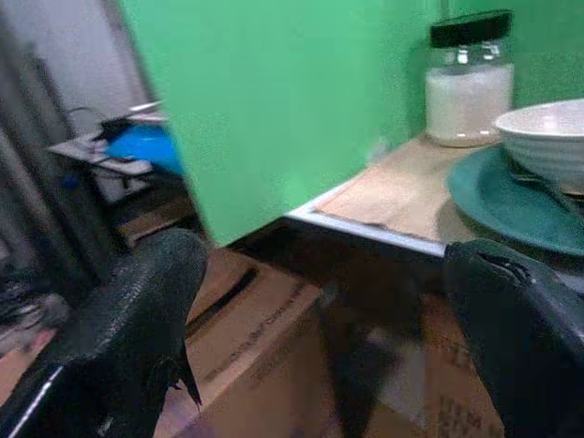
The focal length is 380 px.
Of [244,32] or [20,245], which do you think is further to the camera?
[20,245]

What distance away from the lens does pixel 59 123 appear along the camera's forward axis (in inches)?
38.02

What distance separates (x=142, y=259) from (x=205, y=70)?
292 mm

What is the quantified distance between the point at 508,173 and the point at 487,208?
0.219ft

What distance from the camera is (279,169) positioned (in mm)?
408

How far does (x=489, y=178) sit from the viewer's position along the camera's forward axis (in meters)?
0.38

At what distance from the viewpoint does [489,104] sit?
476 mm

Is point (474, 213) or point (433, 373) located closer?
point (474, 213)

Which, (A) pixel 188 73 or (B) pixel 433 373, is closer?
(A) pixel 188 73

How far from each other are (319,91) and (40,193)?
0.87 m

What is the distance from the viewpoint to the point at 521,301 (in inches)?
2.73

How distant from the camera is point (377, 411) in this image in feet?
2.88

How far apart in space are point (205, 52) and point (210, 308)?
41.2 cm

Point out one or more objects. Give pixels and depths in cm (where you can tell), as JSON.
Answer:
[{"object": "glass jar", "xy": [471, 82]}, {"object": "teal plate", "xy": [515, 203], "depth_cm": 34.7}, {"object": "light wooden table", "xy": [403, 190], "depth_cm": 42.7}]

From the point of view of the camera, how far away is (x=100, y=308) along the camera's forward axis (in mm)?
64

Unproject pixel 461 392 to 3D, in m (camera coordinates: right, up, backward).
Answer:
(0.274, -0.281, -0.614)

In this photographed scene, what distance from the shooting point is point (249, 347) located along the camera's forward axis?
53.1 cm

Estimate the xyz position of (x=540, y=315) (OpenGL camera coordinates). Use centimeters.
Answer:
(4.3, -1.7, -6.5)
